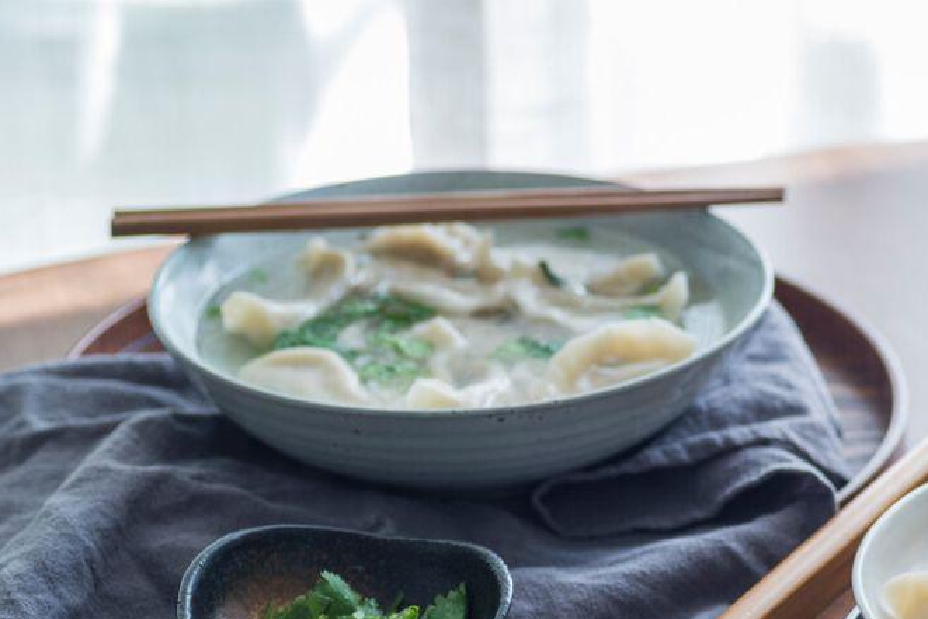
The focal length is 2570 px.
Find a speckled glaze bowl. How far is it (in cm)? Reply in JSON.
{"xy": [465, 431], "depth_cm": 85.9}
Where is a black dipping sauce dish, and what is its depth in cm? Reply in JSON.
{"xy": [294, 574], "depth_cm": 79.9}
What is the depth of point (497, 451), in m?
0.87
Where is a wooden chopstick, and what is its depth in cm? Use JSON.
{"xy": [423, 211], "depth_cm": 97.5}
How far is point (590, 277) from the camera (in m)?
1.01
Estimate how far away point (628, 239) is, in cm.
104.7
